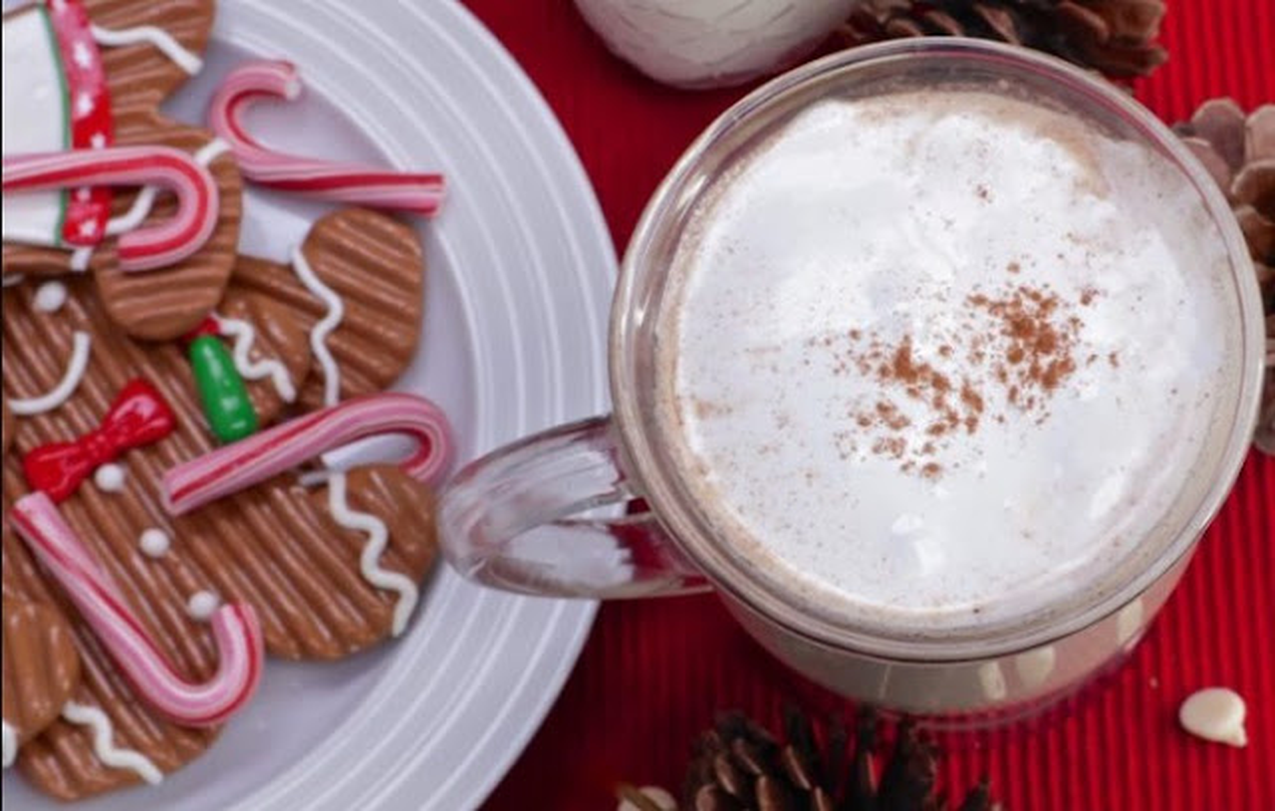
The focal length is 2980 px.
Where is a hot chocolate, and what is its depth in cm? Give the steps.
Location: (943, 357)
Opposite edges: (656, 421), (1230, 297)
Size in pixels = sqrt((1230 - 656)**2 + (421 - 297)**2) = 587 px
Actual size ~ 8.2 cm
Depth = focal length * actual size / size in pixels = 2980 * 8.2 / 587 = 41.6 cm
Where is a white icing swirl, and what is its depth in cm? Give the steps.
Location: (371, 550)
Opposite edges: (331, 475), (409, 616)
Size in pixels = sqrt((409 - 331)**2 + (616 - 475)**2) = 161 px
Actual size ~ 2.7 cm
Depth = focal length * actual size / size in pixels = 2980 * 2.7 / 161 = 50.0 cm
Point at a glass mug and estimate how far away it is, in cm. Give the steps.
Location: (660, 523)
Opposite edges: (451, 558), (1258, 313)
Size in pixels = sqrt((1258 - 451)**2 + (558 - 313)**2) = 843 px
Actual size ~ 12.1 cm
Depth = focal length * actual size / size in pixels = 2980 * 12.1 / 843 = 42.8 cm
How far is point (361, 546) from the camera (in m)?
0.499
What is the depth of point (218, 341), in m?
0.504
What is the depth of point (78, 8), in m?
0.503
